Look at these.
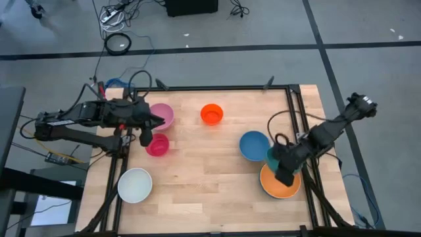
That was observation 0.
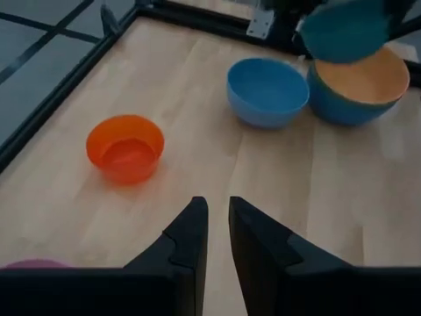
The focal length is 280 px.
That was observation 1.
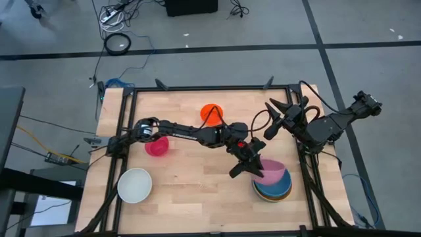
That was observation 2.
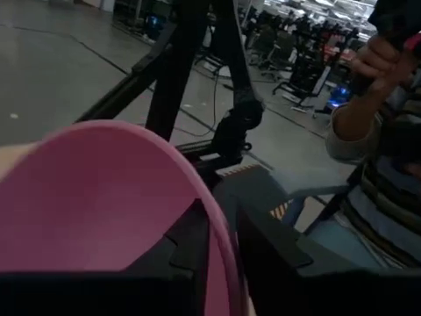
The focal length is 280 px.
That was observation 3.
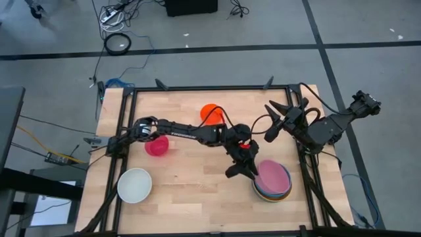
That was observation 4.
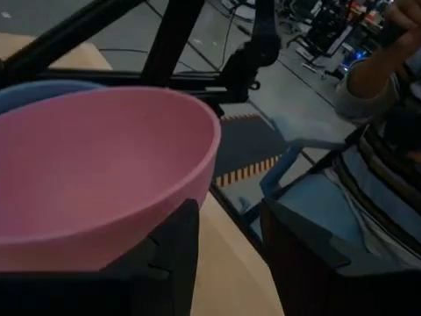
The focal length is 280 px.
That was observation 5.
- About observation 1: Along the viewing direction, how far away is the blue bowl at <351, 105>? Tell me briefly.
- I'd estimate 51.4 centimetres.
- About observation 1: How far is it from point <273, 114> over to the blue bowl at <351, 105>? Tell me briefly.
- About 15.2 centimetres apart.
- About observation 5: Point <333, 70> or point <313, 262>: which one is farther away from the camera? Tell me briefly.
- Point <333, 70> lies farther out.
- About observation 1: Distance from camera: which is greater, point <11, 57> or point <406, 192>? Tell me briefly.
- Looks like point <11, 57>.
